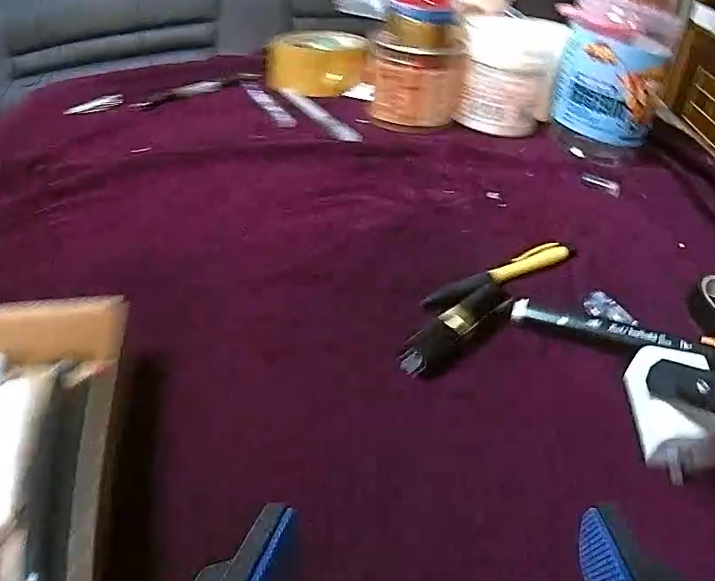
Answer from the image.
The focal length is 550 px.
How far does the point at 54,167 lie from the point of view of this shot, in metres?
I'd say 0.414 metres.
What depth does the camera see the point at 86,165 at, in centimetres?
41.5 centimetres.
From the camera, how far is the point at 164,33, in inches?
48.2 inches from the camera.
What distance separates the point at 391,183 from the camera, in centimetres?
It's roughly 39.9 centimetres from the lens.
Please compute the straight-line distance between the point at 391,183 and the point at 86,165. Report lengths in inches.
roughly 10.1 inches
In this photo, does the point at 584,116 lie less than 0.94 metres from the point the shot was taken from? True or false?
true
